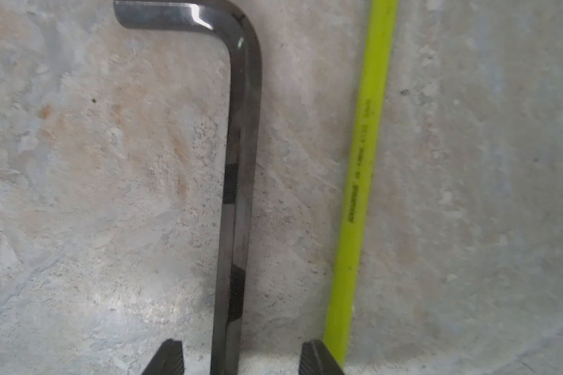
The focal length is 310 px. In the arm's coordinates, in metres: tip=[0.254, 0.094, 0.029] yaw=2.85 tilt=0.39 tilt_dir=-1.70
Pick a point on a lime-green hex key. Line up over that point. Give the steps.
Lime-green hex key: at (384, 6)
Going straight down, the gripper lands at: (247, 321)
Offset right in the picture ≈ 0.042 m
Offset up in the picture ≈ 0.099 m
Picture right, in the arm's axes = (cos(yaw), sin(yaw)) = (cos(2.85), sin(2.85)) = (-0.958, 0.287)
Picture up, in the arm's axes = (-sin(yaw), cos(yaw)) = (-0.287, -0.958)
Move = offset right × picture right + offset up × picture up = 0.042 × (-0.958, 0.287) + 0.099 × (-0.287, -0.958) = (-0.069, -0.083) m
Target = tip + move = (0.254, 0.094) + (-0.069, -0.083) = (0.185, 0.011) m
Distance to move = √((-0.069)² + (-0.083)²) = 0.108 m
Lined up before the move (within 0.02 m)? 0.108 ≥ 0.02, so no
